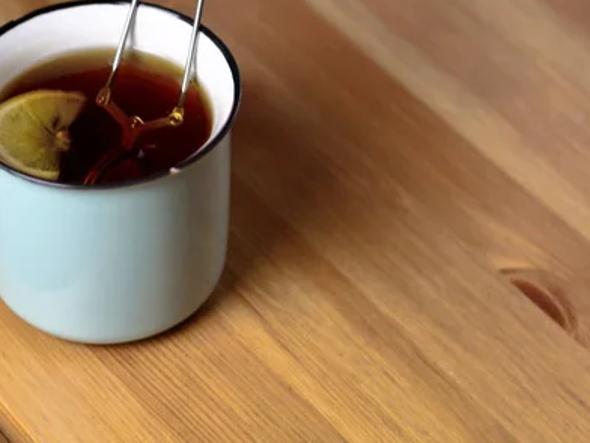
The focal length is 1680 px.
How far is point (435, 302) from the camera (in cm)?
56.1
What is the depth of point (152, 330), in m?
0.534
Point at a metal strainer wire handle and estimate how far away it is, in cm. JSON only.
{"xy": [199, 8], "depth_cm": 50.4}
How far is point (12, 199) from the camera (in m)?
0.496
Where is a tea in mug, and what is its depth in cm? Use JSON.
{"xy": [85, 128], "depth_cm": 51.7}
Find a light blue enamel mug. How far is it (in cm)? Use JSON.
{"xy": [82, 226], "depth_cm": 49.2}
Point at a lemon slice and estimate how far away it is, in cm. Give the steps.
Position in the image: (33, 130)
Endpoints: (0, 158), (80, 92)
Apparent size = sqrt((80 - 0)^2 + (158 - 92)^2) = 104 px
Actual size ≈ 3.1 cm
Depth = focal length * actual size / apparent size = 1680 * 3.1 / 104 = 50.1 cm
